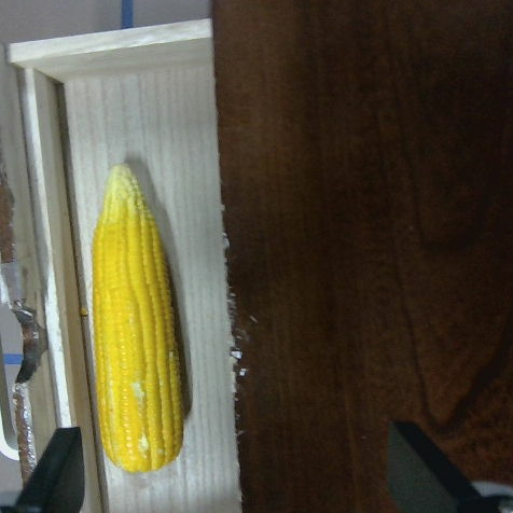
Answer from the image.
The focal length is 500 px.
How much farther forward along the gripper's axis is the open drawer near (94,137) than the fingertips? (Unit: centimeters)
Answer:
Around 18.2 cm
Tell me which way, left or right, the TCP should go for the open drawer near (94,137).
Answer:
Left
